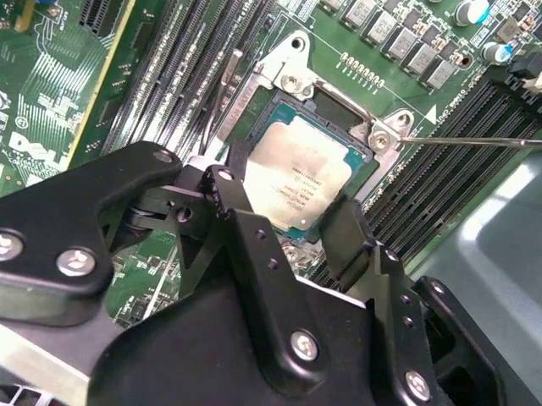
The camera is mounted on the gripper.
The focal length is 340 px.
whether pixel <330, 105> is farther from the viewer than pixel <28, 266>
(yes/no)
Yes
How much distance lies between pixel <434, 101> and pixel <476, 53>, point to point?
2.3cm
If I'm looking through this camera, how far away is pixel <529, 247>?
14.3cm
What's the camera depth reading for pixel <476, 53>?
13.6cm
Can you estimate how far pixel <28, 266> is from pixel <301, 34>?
11.9cm
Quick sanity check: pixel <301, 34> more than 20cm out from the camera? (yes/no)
No
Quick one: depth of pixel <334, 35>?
13.1cm
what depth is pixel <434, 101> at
14.4cm
